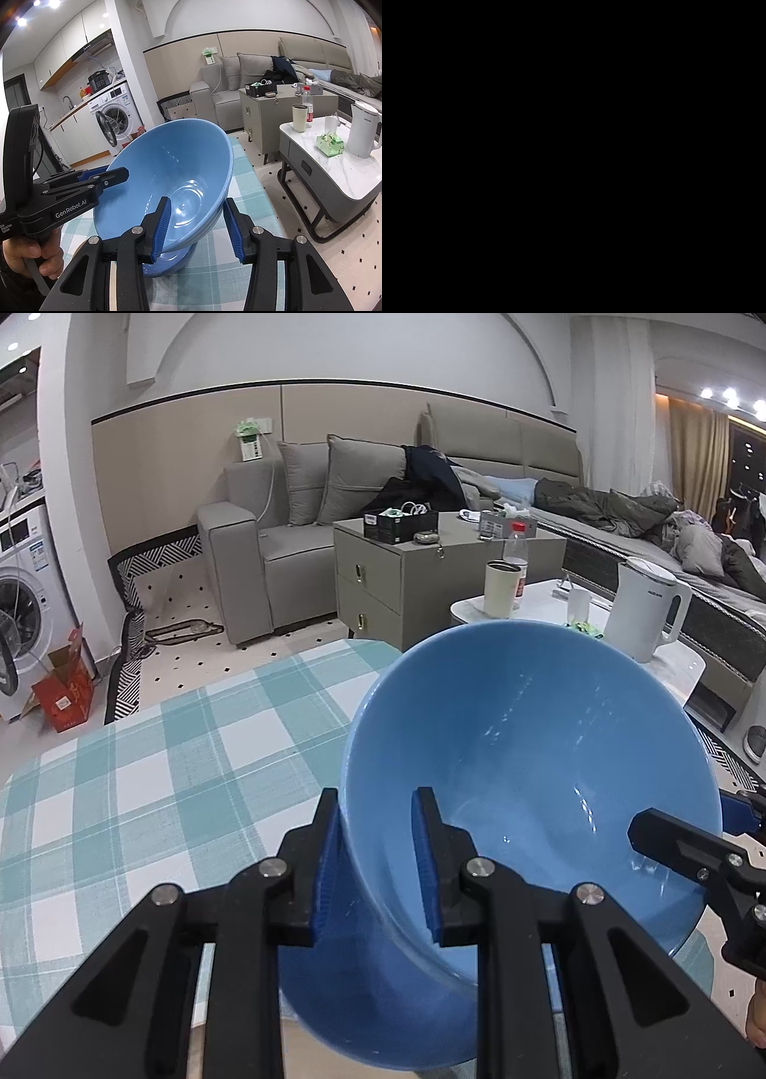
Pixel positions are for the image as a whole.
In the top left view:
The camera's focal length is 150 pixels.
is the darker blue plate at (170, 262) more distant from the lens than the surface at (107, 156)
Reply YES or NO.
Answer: NO.
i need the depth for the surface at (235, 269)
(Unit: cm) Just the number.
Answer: 19.3
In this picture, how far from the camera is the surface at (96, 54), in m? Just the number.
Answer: 1.614
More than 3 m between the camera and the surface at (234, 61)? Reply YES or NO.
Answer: NO.
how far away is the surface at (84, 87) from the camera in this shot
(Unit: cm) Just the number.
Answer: 188.4
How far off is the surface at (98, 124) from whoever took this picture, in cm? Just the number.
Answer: 171.6
